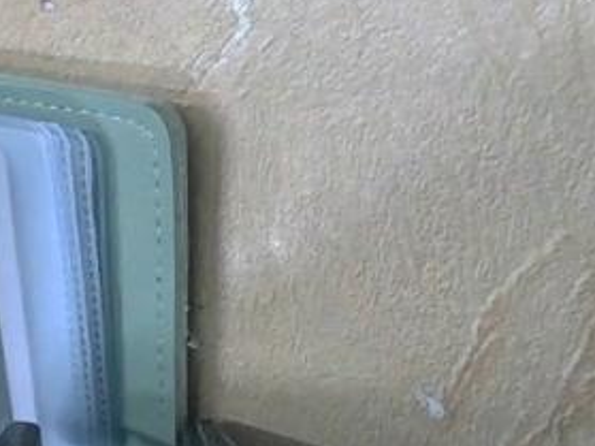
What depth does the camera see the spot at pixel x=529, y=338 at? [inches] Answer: Close to 4.6 inches.
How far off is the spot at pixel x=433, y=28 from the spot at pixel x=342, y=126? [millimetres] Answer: roughly 16 millimetres
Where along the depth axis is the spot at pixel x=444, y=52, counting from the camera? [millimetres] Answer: Around 113 millimetres.
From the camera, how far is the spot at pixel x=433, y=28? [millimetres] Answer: I'd say 113 millimetres.
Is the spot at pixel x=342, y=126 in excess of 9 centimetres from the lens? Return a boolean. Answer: True
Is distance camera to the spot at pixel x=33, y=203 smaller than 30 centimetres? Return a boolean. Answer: True
